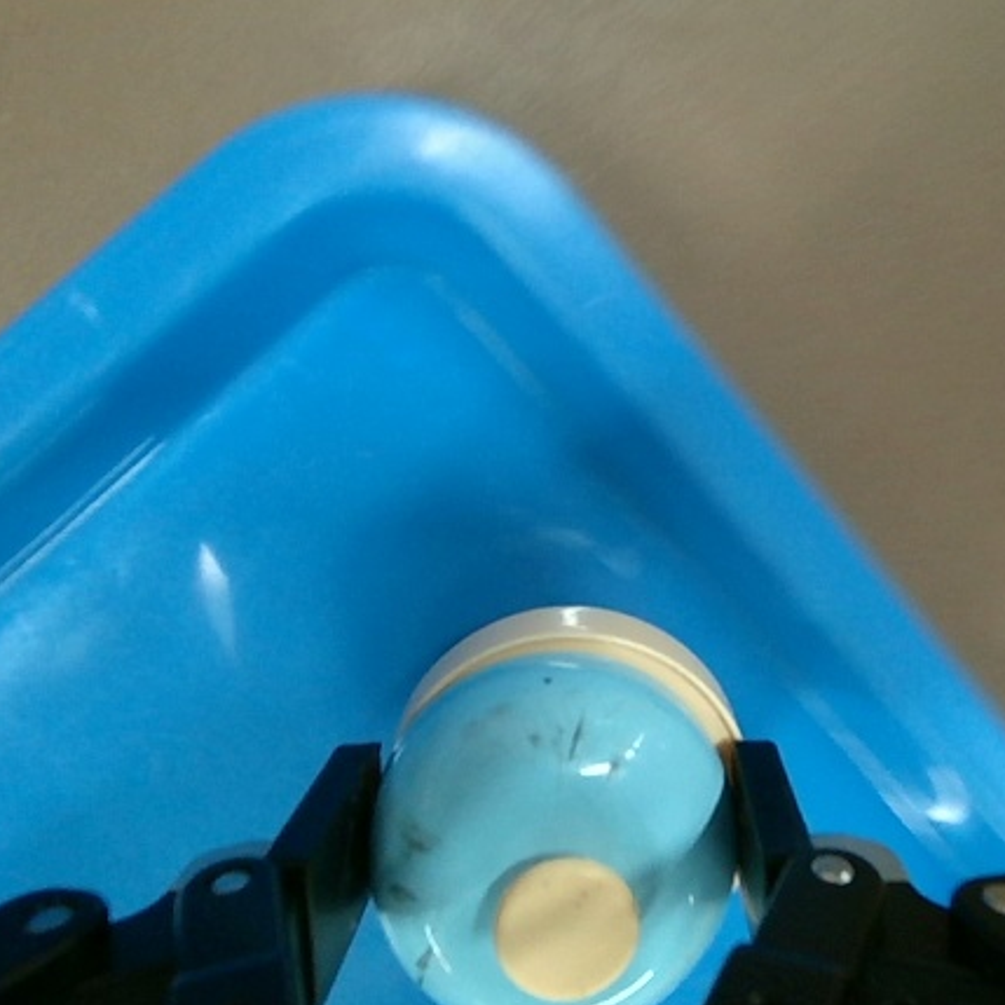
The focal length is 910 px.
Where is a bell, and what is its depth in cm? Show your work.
Pixel: (556, 825)
Edges: (375, 808), (732, 808)
Span in pixels = 732 - 375 = 357 px
Actual span ≈ 5.3 cm
Distance = focal length · actual span / span in pixels = 910 · 5.3 / 357 = 13.5 cm
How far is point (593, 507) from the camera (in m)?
0.177
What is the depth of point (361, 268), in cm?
15.8
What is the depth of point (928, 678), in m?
0.165
